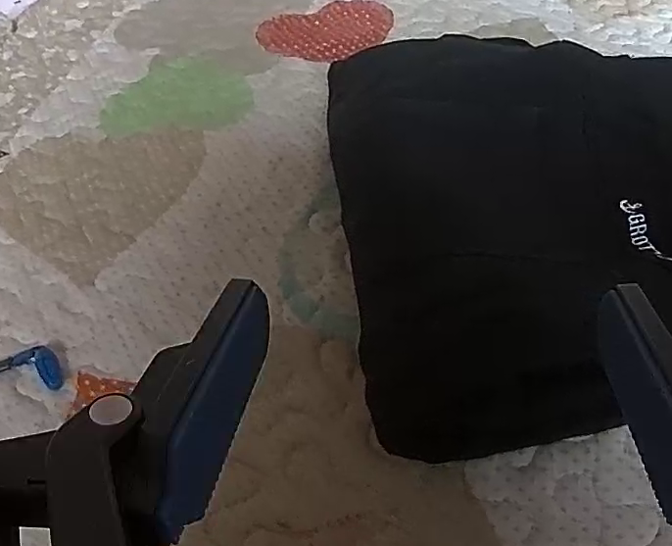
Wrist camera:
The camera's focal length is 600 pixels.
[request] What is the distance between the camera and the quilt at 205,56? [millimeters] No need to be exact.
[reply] 366 millimeters
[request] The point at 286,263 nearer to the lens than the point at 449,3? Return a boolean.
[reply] true
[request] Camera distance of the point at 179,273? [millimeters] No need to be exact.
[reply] 259 millimeters
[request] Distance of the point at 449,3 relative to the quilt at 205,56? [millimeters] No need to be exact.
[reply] 174 millimeters
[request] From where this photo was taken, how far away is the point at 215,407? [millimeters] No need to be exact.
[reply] 94 millimeters
